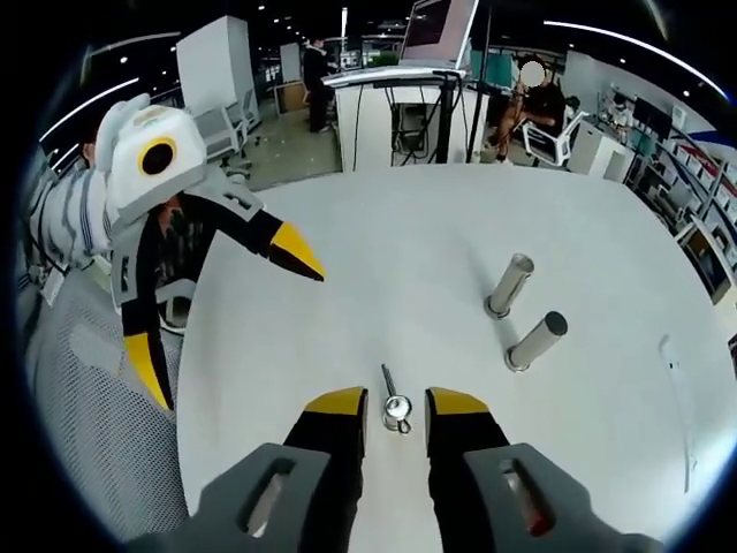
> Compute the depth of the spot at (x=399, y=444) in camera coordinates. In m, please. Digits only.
0.145
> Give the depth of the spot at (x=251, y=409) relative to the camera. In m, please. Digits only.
0.157
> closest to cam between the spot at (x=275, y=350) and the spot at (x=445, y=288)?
spot at (x=275, y=350)
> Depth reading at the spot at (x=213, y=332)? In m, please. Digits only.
0.200
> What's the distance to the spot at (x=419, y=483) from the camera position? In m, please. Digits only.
0.125
